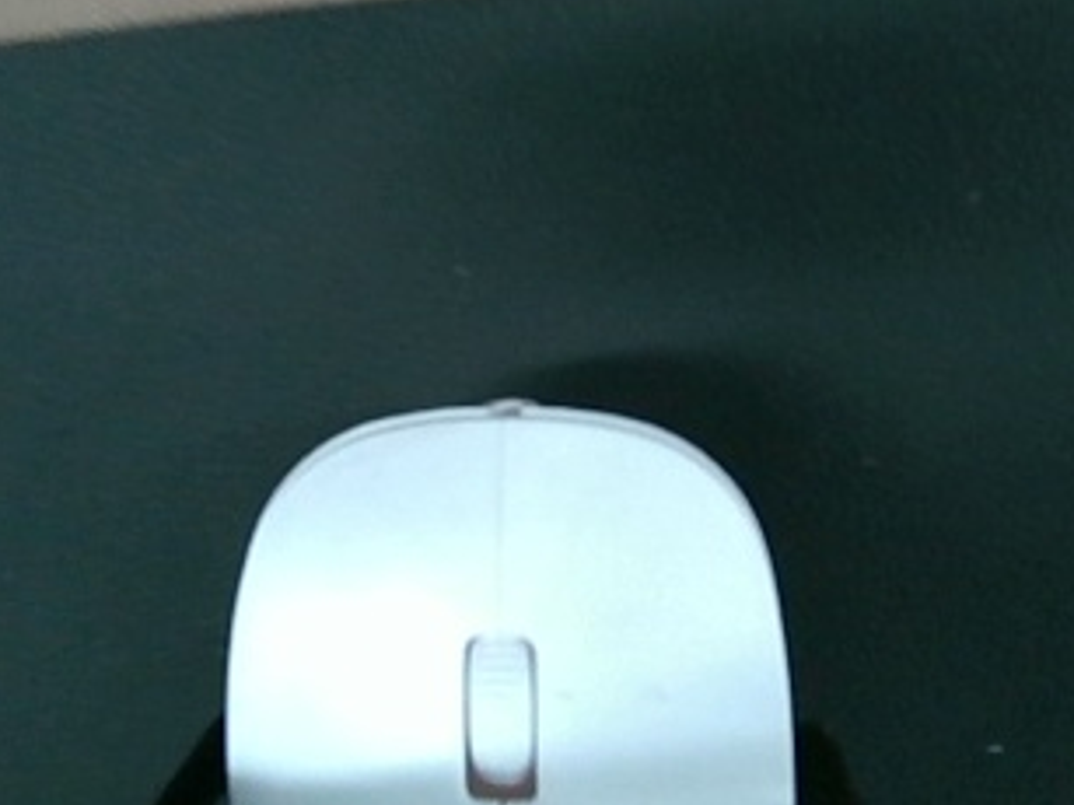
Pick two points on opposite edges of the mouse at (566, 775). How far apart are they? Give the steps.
Physical size ≈ 5.6 cm
Opposite edges: (229, 775), (792, 775)
Apparent size = 792 - 229 = 563 px
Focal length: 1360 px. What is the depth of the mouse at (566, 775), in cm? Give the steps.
Distance from the camera = focal length * physical size / apparent size = 1360 * 5.6 / 563 = 13.5 cm
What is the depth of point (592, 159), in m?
0.174
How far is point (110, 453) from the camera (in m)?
0.181
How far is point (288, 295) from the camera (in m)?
0.178
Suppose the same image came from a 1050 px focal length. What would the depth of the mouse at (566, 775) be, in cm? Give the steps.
Distance from the camera = focal length * physical size / apparent size = 1050 * 5.6 / 563 = 10.4 cm
